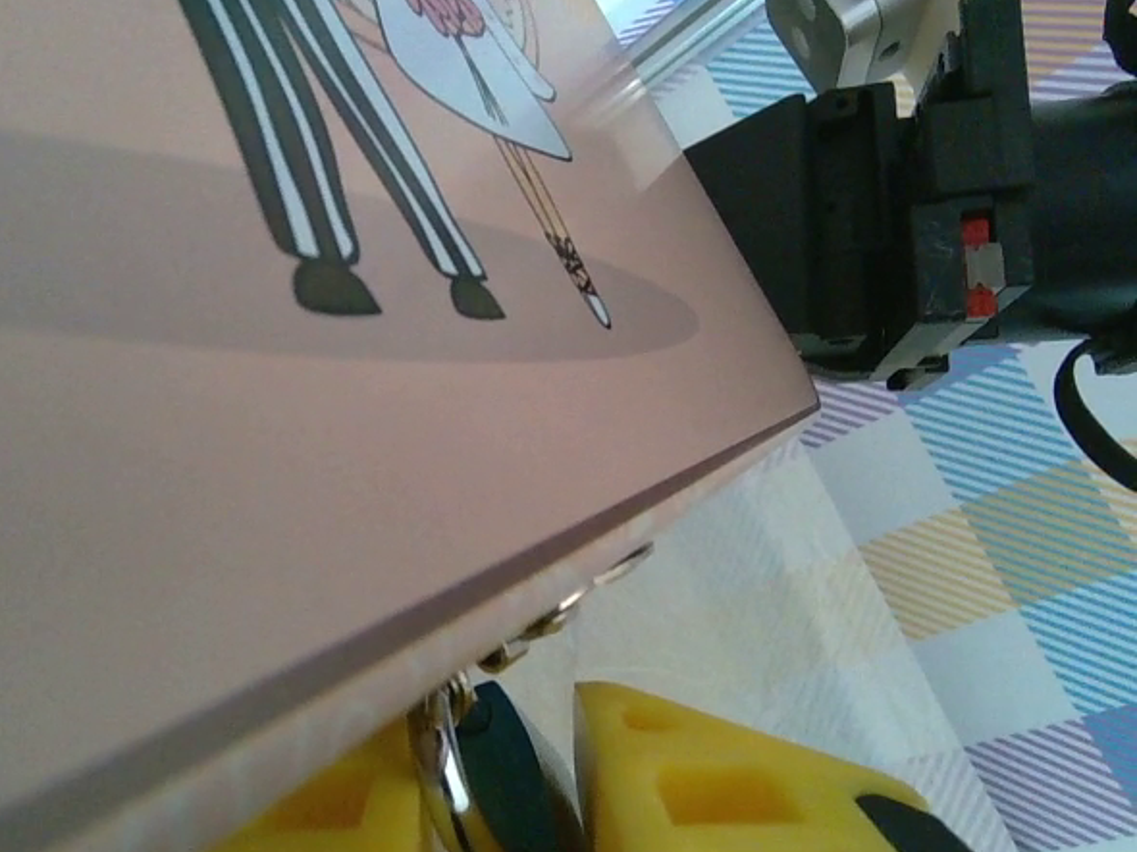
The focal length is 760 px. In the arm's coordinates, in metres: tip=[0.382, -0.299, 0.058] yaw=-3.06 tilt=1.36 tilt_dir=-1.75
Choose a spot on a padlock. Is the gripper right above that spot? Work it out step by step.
Padlock: at (517, 795)
Where the gripper would land: (267, 803)
Gap right in the image ≈ -0.012 m (measured in the arm's xy plane; from this camera angle, the point appears right of the landing spot)
Gap up in the image ≈ -0.015 m
Image right, in the arm's axes = (cos(yaw), sin(yaw)) = (cos(-3.06), sin(-3.06)) = (-0.997, -0.082)
Image up, in the arm's axes = (-sin(yaw), cos(yaw)) = (0.082, -0.997)
Move = gap right * image right + gap up * image up = -0.012 * (-0.997, -0.082) + (-0.015) * (0.082, -0.997) = (0.011, 0.016) m
Target = tip + move = (0.382, -0.299) + (0.011, 0.016) = (0.393, -0.283) m
Length of the move = sqrt(0.011^2 + 0.016^2) = 0.019 m
Lined up (within 0.02 m)? 0.019 < 0.02, so yes
